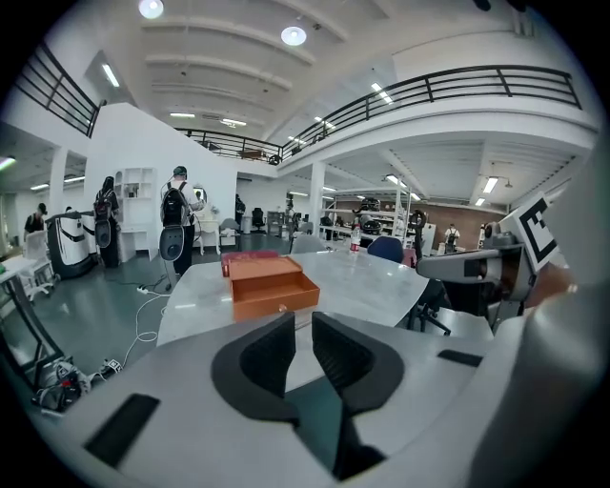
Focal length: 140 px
the point at (246, 187) distance from viewpoint: 5.3 m
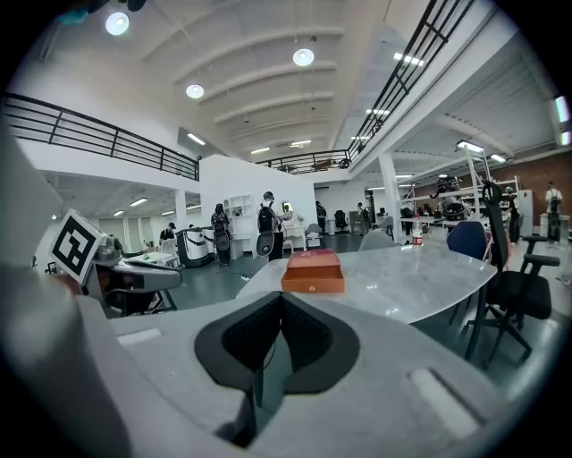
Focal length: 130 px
the point at (392, 144) distance from viewpoint: 2.1 m
